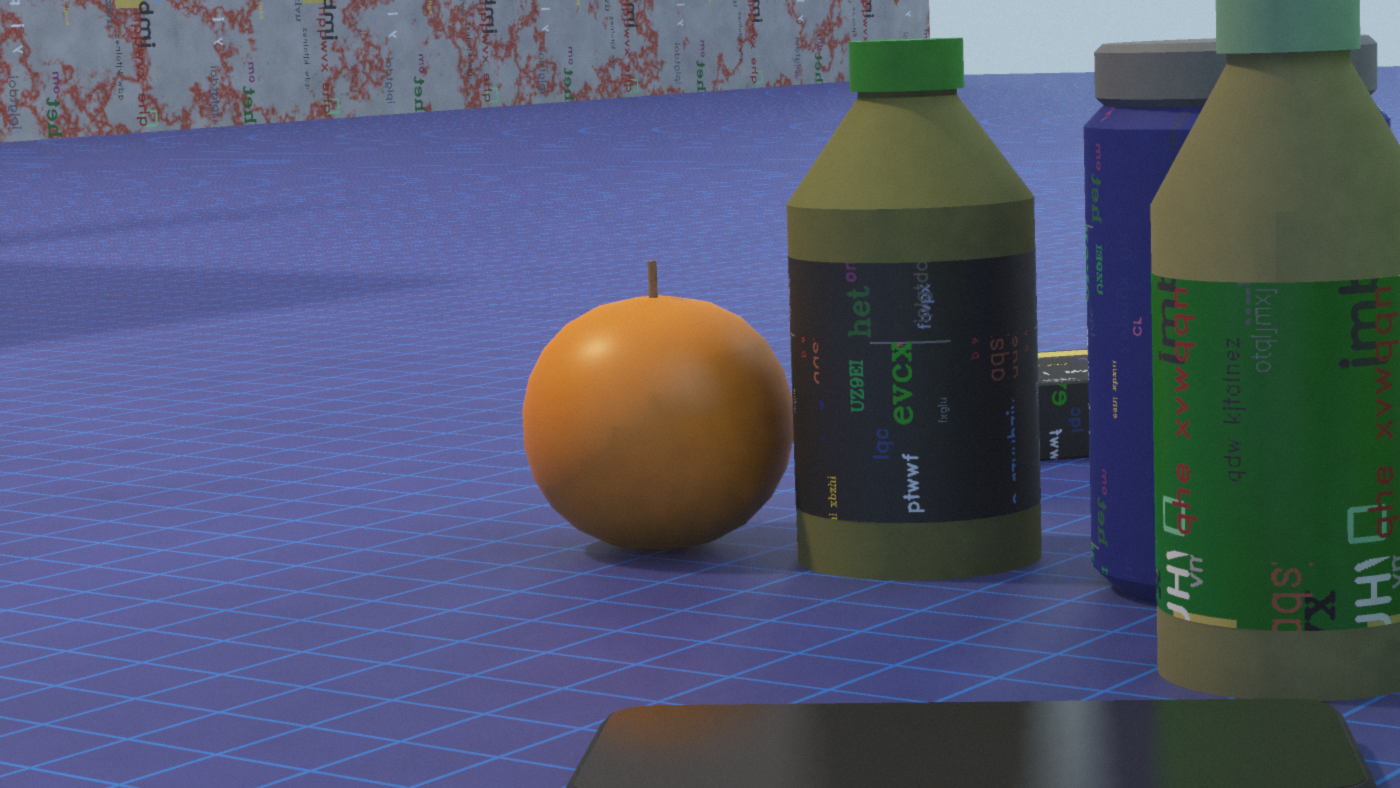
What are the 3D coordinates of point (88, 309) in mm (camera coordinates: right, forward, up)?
(-330, 1566, 46)

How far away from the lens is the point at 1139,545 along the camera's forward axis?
0.700 meters

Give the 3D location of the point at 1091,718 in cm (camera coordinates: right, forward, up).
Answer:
(7.6, 56.2, -6.3)

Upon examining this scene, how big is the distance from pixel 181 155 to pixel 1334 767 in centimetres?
307.6

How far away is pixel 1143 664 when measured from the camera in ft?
2.107

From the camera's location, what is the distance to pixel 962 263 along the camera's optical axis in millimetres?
736

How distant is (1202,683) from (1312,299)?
3.37 inches

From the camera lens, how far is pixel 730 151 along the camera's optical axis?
3.085 metres

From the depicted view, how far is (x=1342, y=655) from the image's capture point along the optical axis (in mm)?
602

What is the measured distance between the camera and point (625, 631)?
0.696 metres

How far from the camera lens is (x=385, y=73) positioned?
4778 millimetres

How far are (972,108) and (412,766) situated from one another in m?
3.577

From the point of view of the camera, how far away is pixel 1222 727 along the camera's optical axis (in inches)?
21.71

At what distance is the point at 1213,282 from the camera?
0.599m

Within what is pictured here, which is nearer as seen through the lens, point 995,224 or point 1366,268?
point 1366,268

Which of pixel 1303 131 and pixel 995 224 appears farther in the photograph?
pixel 995 224

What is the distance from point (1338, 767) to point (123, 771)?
0.782ft

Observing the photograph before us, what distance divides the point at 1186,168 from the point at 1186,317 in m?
0.032

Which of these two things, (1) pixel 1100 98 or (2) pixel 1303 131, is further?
(1) pixel 1100 98

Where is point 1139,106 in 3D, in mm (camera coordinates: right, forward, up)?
(105, 691, 69)

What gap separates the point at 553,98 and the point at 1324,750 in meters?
4.650
